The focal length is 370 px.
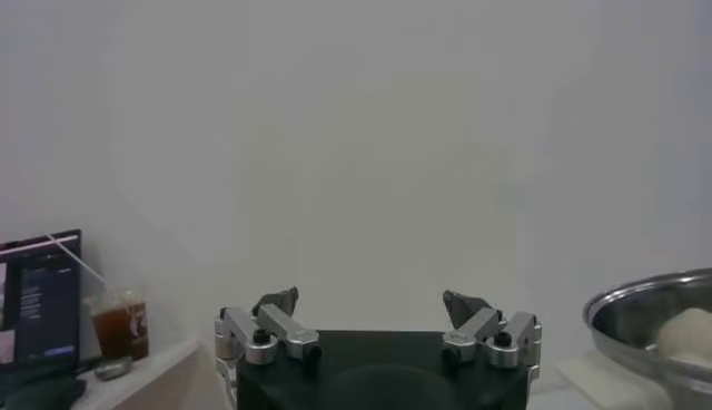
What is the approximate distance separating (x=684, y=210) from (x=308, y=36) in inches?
29.02

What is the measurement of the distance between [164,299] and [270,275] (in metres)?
0.23

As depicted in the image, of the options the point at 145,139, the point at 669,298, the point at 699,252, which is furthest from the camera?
the point at 145,139

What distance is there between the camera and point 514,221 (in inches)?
25.81

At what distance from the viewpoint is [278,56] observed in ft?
2.31

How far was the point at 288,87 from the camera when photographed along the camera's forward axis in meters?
0.70

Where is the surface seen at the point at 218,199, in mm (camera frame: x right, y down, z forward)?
(-268, -21, 713)

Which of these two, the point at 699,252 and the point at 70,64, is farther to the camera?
the point at 70,64

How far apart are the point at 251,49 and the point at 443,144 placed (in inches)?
16.14

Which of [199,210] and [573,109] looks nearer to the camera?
[573,109]

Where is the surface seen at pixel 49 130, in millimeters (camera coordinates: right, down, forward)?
(-636, -166, 754)

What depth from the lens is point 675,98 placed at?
631 millimetres

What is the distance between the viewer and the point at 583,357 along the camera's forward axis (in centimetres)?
33.0

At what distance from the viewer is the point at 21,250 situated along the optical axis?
2.423 ft

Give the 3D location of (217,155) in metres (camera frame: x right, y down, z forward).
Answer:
(-0.270, -0.108, 0.714)

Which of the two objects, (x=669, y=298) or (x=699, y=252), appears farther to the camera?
(x=699, y=252)

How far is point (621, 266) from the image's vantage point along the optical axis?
2.088ft

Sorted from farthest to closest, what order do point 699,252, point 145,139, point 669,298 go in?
point 145,139
point 699,252
point 669,298

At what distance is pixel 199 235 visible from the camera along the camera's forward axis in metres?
0.72

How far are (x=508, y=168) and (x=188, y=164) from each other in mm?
608

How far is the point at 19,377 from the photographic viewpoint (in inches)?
26.01

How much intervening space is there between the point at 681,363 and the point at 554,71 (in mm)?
554

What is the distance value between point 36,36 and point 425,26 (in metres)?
0.80
